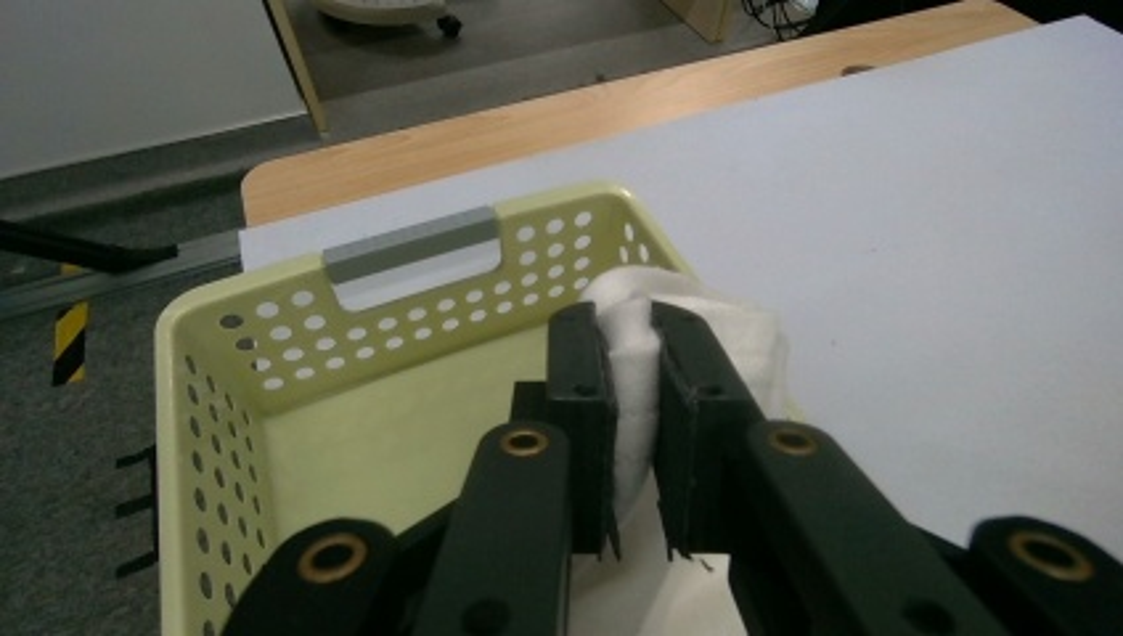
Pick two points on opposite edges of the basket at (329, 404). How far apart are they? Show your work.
Physical span ≈ 21.4 cm
Edge pixels: (160, 486), (646, 216)
Apparent span = √((646 - 160)² + (486 - 216)²) = 556 px
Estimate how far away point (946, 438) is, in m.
0.294
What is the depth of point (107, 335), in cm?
109.0
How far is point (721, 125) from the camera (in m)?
0.448
